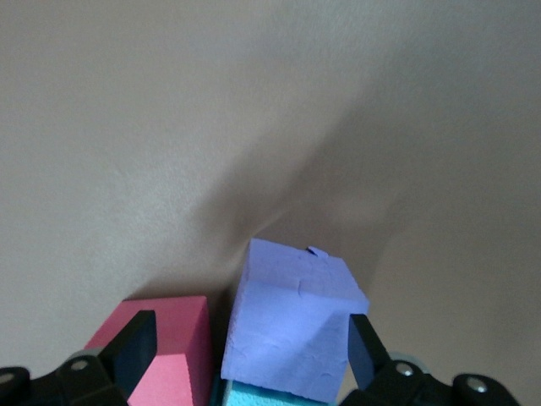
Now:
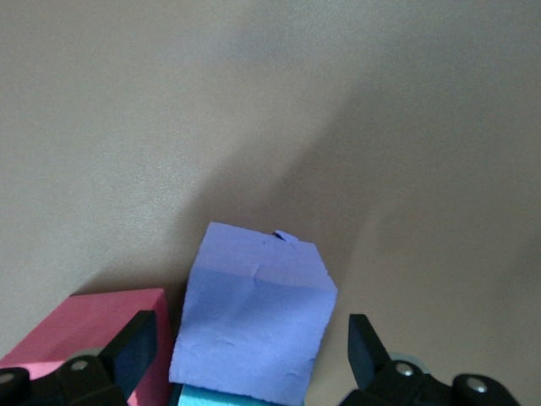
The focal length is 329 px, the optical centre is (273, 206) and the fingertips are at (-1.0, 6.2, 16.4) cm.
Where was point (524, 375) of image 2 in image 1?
[525, 375]
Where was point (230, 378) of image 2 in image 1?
[273, 376]
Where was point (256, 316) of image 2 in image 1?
[299, 323]
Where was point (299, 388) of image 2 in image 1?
[333, 387]
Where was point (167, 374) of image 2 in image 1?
[218, 372]
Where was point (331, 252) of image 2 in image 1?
[357, 266]
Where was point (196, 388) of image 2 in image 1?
[244, 384]
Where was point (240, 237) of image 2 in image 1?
[279, 252]
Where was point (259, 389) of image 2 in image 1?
[298, 387]
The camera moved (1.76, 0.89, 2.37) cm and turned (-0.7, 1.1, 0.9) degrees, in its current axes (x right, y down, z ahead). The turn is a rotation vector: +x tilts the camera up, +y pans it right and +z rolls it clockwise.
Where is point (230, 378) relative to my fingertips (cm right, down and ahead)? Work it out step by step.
In image 1: (273, 376)
Lens distortion: small
With the camera's turn undone = (273, 376) rotated by (0.7, -1.1, -0.9) degrees = (269, 371)
Disparity in x = 269 - 230 = 39 px
Pixels from centre = 269 - 273 = -4 px
Depth = (focal length × move right - pixels from centre × move ahead) / disparity = (329 × 1.76 - (-4) × 2.37) / 39 = (579.04 - (-9.48)) / 39 = 588.52 / 39 = 15.1 cm
Right of the camera = (x - centre x) × depth / focal length = (230 - 273) × 15.1 / 329 = -2.0 cm
Down from the camera = (y - centre y) × depth / focal length = (378 - 206) × 15.1 / 329 = 7.9 cm
From the fingertips = (right, down, depth) - fingertips = (-2.0, 7.9, 15.1) - (-1.0, 6.2, 16.4) = (-1.0, 1.7, -1.3) cm
Between the fingers? maybe
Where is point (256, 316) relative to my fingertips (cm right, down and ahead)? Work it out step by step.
In image 1: (299, 323)
Lens distortion: small
With the camera's turn undone = (299, 323) rotated by (0.7, -1.1, -0.9) degrees = (294, 318)
Disparity in x = 294 - 256 = 38 px
Pixels from centre = 294 - 273 = 21 px
Depth = (focal length × move right - pixels from centre × move ahead) / disparity = (329 × 1.76 - 21 × 2.37) / 38 = (579.04 - 49.77) / 38 = 529.27 / 38 = 13.9 cm
Right of the camera = (x - centre x) × depth / focal length = (256 - 273) × 13.9 / 329 = -0.7 cm
Down from the camera = (y - centre y) × depth / focal length = (316 - 206) × 13.9 / 329 = 4.6 cm
From the fingertips = (right, down, depth) - fingertips = (-0.7, 4.6, 13.9) - (-1.0, 6.2, 16.4) = (0.3, -1.6, -2.5) cm
Between the fingers? maybe
